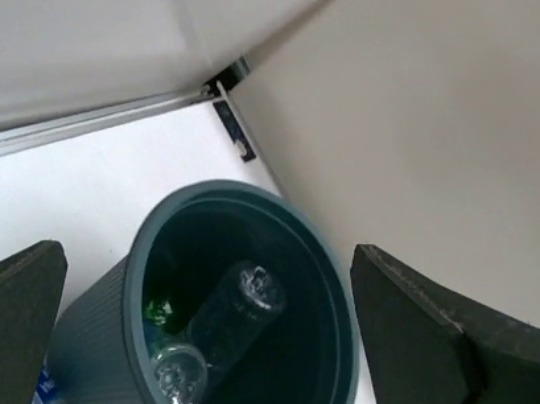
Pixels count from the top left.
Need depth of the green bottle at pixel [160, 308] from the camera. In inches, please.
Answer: 21.7 inches
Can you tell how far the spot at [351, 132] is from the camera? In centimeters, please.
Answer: 76.2 centimeters
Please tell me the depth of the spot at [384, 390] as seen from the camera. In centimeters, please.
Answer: 12.2 centimeters
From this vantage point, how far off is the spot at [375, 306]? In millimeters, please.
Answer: 129 millimeters
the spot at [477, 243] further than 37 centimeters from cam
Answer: yes
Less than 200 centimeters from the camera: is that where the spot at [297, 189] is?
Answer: yes
